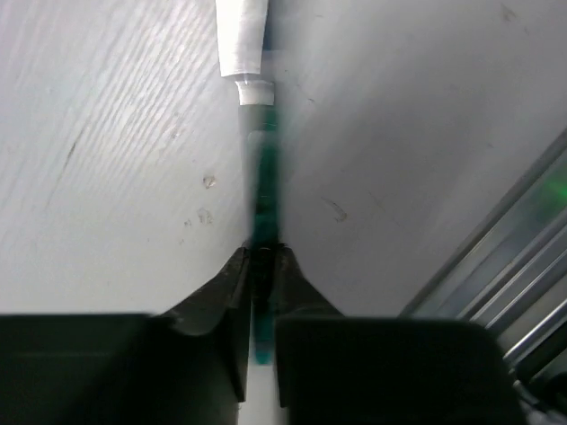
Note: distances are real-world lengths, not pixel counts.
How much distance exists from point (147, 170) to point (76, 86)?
3.7 centimetres

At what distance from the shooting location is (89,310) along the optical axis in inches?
6.06

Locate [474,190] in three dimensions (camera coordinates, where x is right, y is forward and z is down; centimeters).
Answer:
(7.8, 14.5, -0.9)

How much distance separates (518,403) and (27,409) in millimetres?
41

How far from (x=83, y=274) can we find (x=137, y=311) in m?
0.03

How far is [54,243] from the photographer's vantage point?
14.3 cm

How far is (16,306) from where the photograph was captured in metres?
0.15

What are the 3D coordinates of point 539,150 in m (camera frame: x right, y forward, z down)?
(0.102, 0.140, -0.025)

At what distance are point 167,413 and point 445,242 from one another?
13.5 cm

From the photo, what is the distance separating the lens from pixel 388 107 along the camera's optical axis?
0.13m

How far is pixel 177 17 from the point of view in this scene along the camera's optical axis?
4.62 inches

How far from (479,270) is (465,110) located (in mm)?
73

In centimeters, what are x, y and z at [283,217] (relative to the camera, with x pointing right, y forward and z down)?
(0.0, 14.4, 0.2)

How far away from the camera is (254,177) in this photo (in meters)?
0.14

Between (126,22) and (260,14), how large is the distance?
4.5 centimetres

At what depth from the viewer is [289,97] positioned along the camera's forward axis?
0.13 meters

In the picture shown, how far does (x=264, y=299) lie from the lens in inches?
5.68

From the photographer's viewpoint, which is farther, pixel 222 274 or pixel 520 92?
pixel 520 92

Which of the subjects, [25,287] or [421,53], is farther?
[25,287]

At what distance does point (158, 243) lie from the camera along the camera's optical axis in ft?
0.47

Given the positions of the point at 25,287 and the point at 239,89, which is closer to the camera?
the point at 239,89
